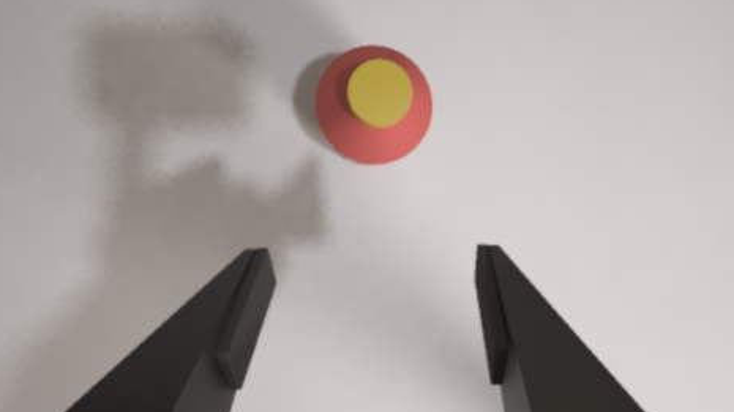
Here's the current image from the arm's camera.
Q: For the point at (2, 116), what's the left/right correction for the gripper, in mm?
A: 274 millimeters left, roughly.
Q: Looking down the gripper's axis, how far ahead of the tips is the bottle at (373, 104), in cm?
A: Approximately 12.4 centimeters.
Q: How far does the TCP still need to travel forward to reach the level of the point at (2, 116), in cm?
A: 22.6 centimeters or so.
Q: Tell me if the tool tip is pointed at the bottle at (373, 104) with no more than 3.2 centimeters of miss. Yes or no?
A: yes
